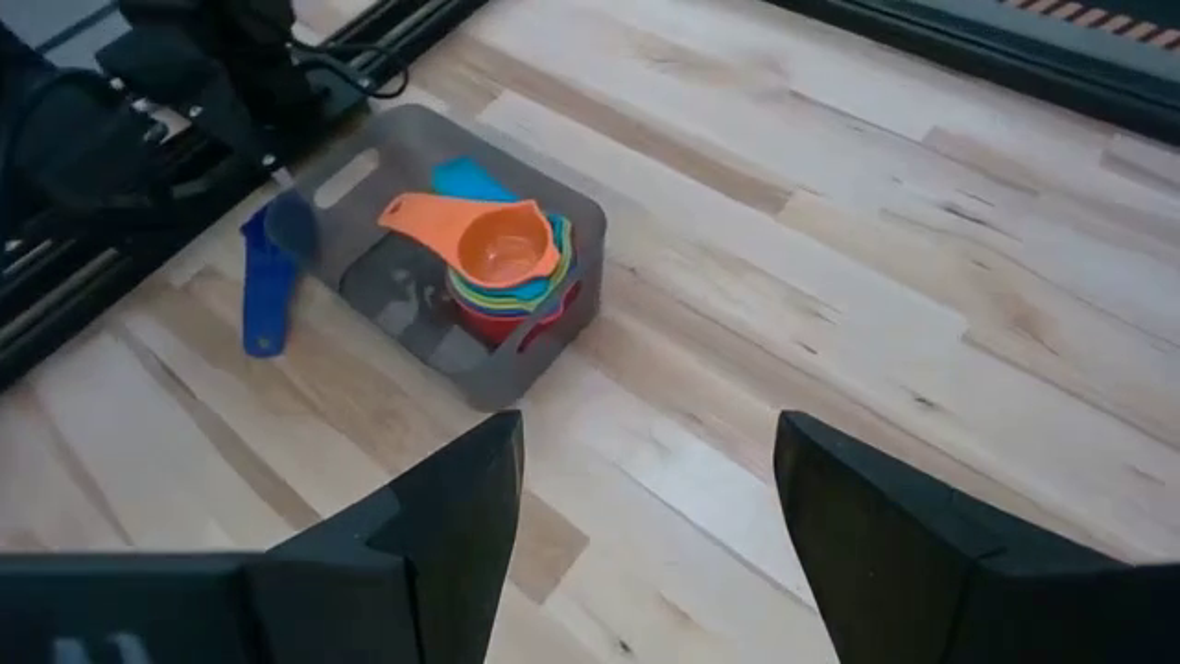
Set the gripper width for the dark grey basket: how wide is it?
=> 22 centimeters
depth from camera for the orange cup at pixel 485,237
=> 39 centimeters
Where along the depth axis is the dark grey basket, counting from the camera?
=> 46 centimeters
